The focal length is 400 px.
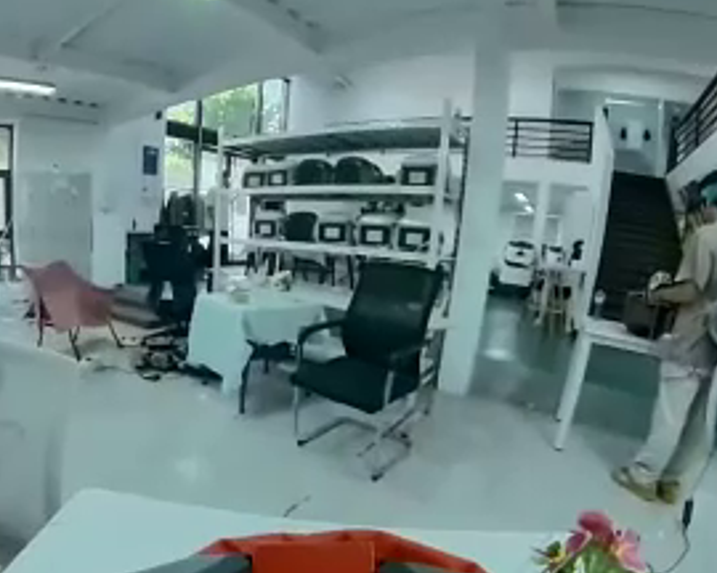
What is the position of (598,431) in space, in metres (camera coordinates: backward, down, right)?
(-2.489, 0.944, 1.698)

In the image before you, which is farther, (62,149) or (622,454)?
(62,149)

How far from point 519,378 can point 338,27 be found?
3.256 meters

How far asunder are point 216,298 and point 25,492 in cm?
206.0

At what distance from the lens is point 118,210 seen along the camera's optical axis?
5.583m

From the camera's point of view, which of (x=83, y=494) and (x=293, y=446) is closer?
(x=83, y=494)

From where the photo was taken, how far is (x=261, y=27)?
3013 millimetres

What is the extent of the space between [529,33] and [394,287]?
2.191 meters

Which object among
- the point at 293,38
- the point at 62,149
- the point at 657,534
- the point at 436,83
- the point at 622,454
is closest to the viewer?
the point at 657,534

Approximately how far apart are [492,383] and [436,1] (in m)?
2.909

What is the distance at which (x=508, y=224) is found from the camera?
26.254 ft

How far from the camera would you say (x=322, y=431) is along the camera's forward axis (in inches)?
86.09

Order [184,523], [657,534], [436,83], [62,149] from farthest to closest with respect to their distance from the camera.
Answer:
[436,83], [62,149], [657,534], [184,523]

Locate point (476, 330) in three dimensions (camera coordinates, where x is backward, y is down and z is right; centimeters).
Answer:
(-298.4, 31.3, 89.2)

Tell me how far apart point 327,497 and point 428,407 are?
1.232m

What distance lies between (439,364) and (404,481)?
1.380 metres

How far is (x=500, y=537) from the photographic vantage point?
45.1 cm

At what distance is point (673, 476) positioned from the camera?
5.448 feet

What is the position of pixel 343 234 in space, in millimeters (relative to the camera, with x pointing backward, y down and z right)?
(-3081, -396, -109)

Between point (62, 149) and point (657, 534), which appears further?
point (62, 149)

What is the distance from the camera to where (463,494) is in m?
1.712

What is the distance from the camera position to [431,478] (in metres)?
1.823

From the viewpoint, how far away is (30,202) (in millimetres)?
4377
